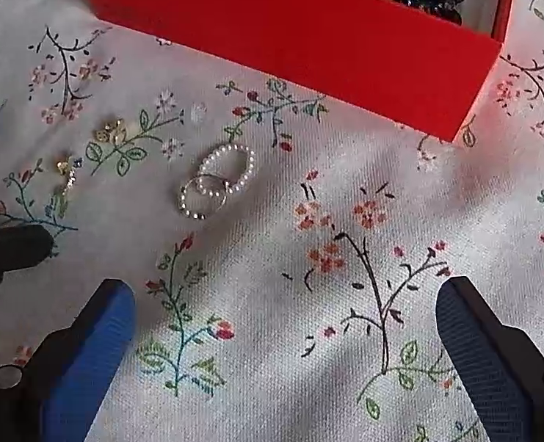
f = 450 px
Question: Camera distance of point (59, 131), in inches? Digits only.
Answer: 6.9

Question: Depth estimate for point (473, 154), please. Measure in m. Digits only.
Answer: 0.157

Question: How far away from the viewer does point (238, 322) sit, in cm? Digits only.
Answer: 14.1

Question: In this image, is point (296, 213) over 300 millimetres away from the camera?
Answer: No

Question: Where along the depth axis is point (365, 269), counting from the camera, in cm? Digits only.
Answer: 14.3

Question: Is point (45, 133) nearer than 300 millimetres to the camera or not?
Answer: Yes

